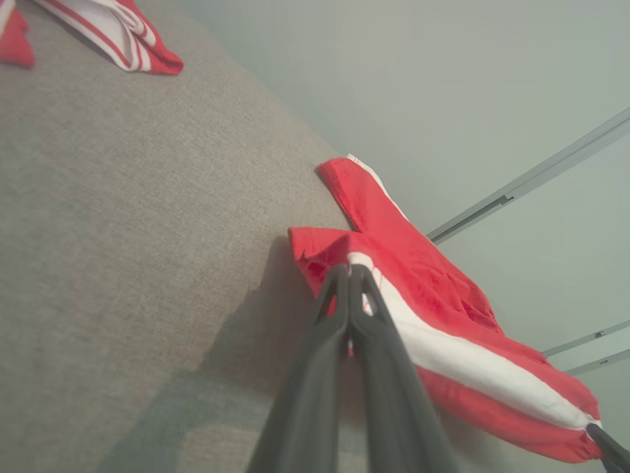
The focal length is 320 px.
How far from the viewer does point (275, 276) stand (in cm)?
21.0

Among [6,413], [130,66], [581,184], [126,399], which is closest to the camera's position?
[6,413]

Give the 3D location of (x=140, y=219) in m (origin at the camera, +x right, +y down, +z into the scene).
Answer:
(-0.085, -0.009, 0.168)

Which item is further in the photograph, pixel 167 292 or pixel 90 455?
pixel 167 292

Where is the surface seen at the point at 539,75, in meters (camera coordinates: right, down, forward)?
(0.449, -0.326, 0.592)

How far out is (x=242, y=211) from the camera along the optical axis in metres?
0.219

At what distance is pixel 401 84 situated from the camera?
2.055 ft

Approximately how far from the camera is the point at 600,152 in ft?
2.318

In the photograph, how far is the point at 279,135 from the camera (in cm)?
31.6

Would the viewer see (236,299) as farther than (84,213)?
Yes

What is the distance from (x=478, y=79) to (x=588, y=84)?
246mm

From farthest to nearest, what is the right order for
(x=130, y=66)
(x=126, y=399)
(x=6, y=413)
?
(x=130, y=66) → (x=126, y=399) → (x=6, y=413)

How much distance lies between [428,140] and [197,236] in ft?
2.130

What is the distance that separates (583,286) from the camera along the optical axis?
1040mm

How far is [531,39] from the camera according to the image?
1.799 ft

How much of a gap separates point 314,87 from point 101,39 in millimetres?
495

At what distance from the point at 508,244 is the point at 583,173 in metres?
0.276

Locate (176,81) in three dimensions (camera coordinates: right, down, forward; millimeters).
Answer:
(-101, -113, 243)

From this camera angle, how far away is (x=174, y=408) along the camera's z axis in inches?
5.53

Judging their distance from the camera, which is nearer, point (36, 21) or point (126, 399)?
point (126, 399)

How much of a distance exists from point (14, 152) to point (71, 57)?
7.7 cm

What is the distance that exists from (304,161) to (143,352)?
0.739 ft

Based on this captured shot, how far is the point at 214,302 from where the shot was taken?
0.173m
